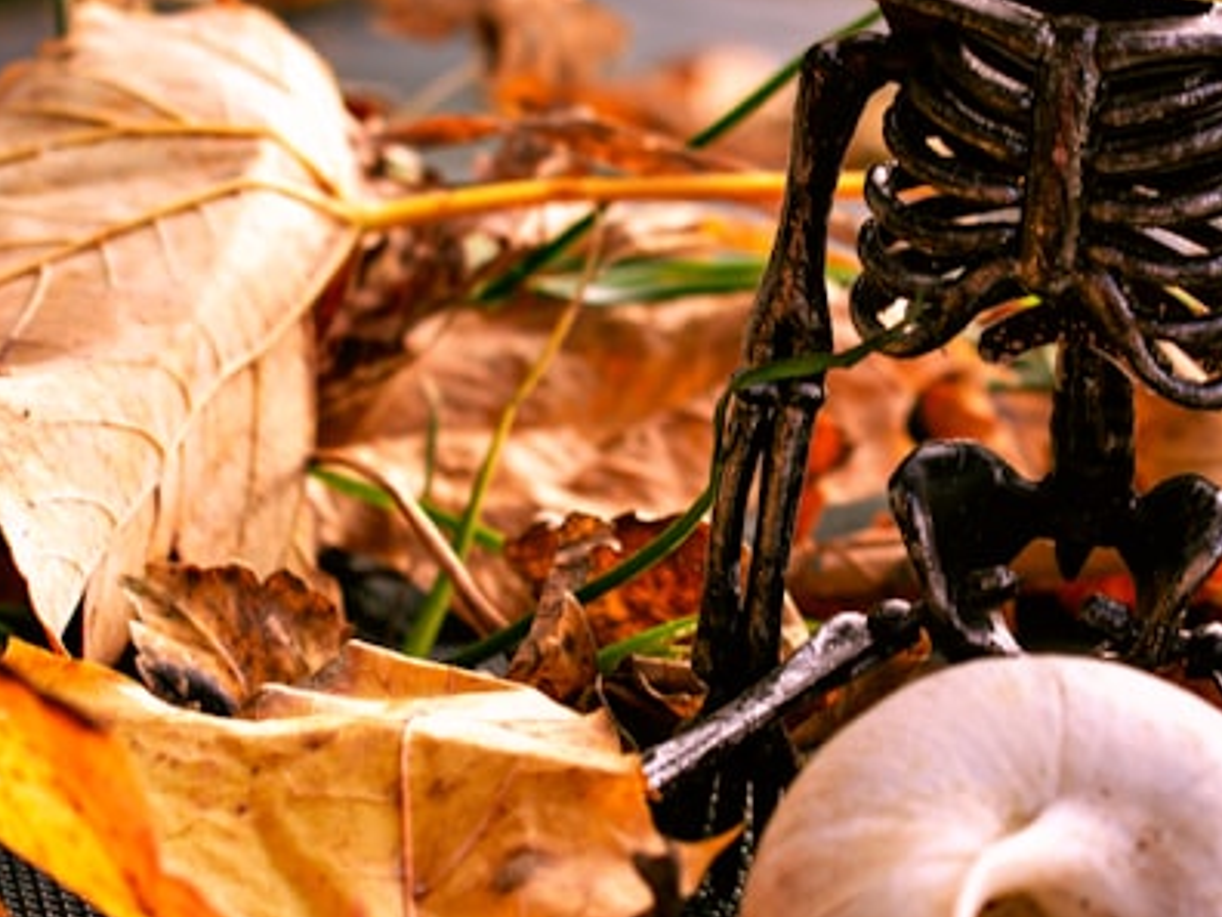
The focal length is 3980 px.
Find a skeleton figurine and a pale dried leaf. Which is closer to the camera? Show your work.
Skeleton figurine: pixel (1130, 291), depth ~ 27.8 cm
Pale dried leaf: pixel (128, 297), depth ~ 32.6 cm
Compare the depths: 27.8 < 32.6
Closer to the camera: skeleton figurine
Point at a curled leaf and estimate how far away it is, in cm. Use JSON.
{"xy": [260, 819], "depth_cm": 26.5}
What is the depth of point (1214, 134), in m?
0.27
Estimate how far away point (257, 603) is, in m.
0.30
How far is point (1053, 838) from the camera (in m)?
0.25
